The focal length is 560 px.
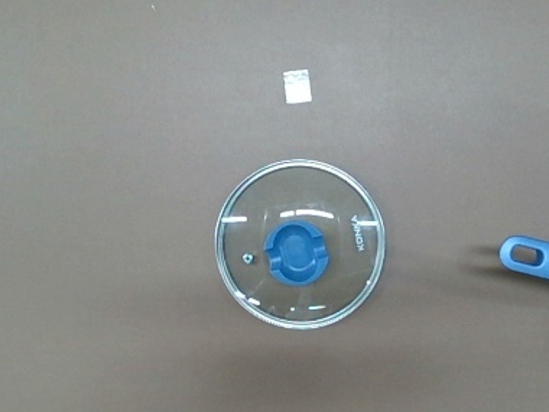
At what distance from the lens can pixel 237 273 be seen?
1.885 ft

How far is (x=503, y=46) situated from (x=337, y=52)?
159 millimetres

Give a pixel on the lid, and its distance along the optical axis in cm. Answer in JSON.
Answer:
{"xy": [335, 275], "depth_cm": 56.5}

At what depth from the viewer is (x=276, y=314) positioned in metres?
0.573

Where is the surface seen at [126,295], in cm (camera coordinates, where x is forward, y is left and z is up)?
(58.7, 15.4, -9.4)

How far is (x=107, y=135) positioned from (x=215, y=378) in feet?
0.896

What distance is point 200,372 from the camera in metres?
0.585

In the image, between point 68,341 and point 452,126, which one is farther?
point 68,341

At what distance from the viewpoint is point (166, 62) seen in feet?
1.859

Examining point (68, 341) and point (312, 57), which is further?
point (68, 341)

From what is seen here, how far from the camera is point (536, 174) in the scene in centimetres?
53.8

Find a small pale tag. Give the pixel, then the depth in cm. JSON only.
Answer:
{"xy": [299, 86], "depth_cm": 55.6}

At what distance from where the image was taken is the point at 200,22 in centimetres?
56.1

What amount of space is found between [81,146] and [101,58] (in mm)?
90

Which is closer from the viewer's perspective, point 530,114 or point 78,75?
point 530,114

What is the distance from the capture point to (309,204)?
1.846 ft

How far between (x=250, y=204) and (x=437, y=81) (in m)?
0.218

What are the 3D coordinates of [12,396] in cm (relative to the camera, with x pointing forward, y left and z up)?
(60.7, 28.4, -20.7)

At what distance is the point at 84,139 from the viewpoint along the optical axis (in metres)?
0.580
